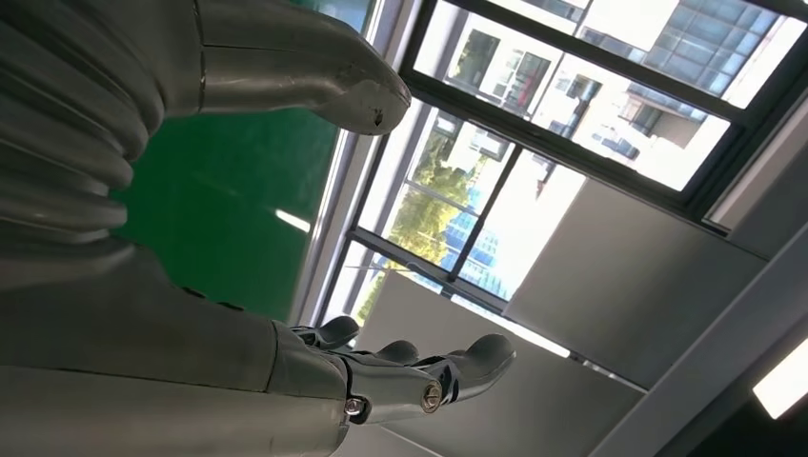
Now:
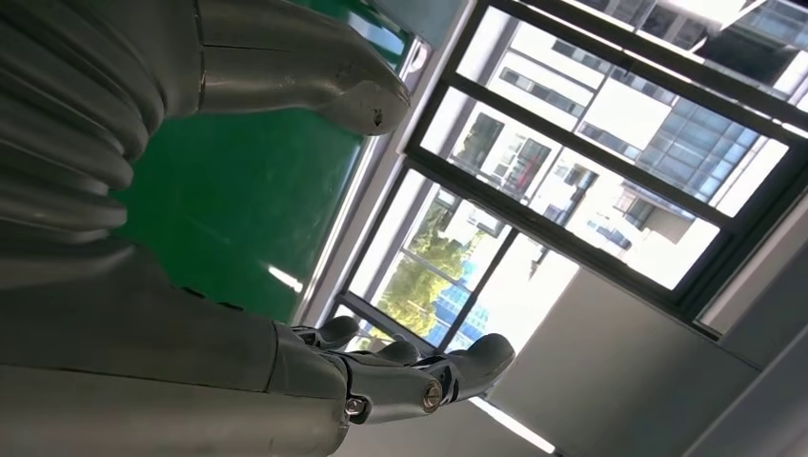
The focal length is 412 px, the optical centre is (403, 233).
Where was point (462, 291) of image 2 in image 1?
[470, 218]
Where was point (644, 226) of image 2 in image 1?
[651, 133]
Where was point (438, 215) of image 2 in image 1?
[439, 145]
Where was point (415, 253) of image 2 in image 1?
[420, 184]
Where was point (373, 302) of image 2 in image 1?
[384, 236]
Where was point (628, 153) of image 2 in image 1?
[632, 57]
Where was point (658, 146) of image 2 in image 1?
[665, 45]
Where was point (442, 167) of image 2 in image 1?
[439, 89]
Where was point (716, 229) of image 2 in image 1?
[726, 124]
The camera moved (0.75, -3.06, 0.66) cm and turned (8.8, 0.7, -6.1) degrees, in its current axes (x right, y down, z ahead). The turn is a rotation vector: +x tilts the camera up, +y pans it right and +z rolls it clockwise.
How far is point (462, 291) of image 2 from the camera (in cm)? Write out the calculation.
Match in image 1: (470, 218)
Lens distortion: small
Corrected for the turn = (470, 218) rotated by (-8.8, -0.7, 6.1) degrees = (463, 288)
Shift in y = 288 - 291 = -3 px, too small to triangulate
Estimated depth ≈ 315.8 cm
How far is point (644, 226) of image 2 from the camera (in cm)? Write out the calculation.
Match in image 1: (651, 133)
Lens distortion: small
Corrected for the turn = (651, 133) rotated by (-8.8, -0.7, 6.1) degrees = (645, 224)
Shift in y = 224 - 226 = -2 px, too small to triangulate
Estimated depth ≈ 274.4 cm
